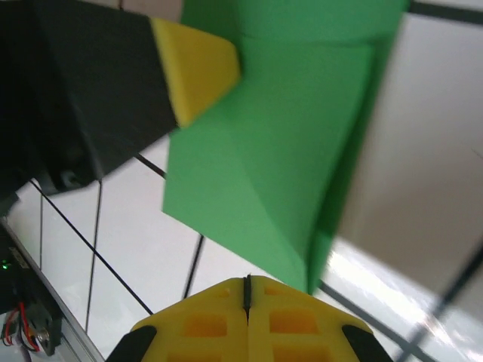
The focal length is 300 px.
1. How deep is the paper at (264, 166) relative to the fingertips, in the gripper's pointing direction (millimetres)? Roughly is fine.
~50 millimetres
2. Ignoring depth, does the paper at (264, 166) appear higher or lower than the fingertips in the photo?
Higher
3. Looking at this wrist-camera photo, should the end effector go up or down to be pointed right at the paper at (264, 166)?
Up
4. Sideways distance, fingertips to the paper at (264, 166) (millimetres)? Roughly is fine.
Right by 8 millimetres
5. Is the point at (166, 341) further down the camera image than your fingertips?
Yes
